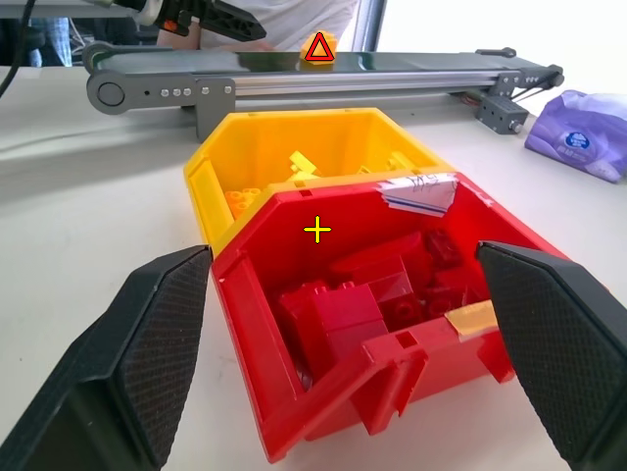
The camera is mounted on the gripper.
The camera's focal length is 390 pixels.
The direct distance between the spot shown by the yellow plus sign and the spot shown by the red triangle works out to 13.3 in.
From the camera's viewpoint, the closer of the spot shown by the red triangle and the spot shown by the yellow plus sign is the spot shown by the yellow plus sign.
